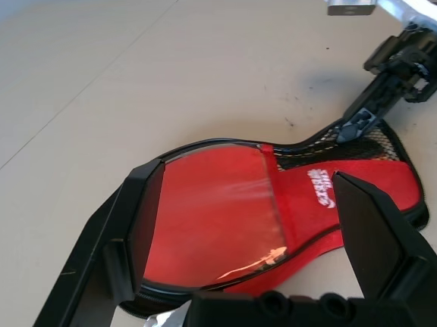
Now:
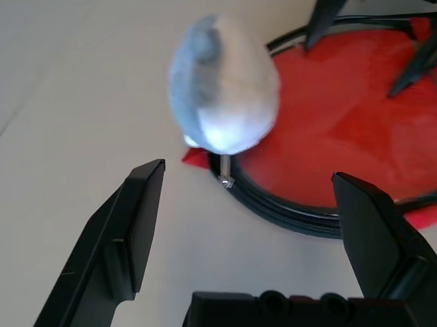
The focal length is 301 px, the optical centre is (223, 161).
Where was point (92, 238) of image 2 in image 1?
on the gripper
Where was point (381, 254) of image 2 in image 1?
on the gripper
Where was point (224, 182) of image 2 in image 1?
hidden
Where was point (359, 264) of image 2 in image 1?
on the gripper
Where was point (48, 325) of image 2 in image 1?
on the gripper
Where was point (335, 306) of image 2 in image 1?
on the gripper
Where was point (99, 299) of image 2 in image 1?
on the gripper
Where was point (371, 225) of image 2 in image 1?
on the gripper
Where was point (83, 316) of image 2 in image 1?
on the gripper
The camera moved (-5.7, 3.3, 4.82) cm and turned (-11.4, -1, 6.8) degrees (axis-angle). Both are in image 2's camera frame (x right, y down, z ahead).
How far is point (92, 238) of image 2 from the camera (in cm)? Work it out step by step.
Same point in image 1: it moves with the camera, so can't triangulate
Estimated depth ≈ 7.9 cm
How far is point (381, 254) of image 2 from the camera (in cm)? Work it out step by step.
Same point in image 1: it moves with the camera, so can't triangulate
Estimated depth ≈ 8.8 cm
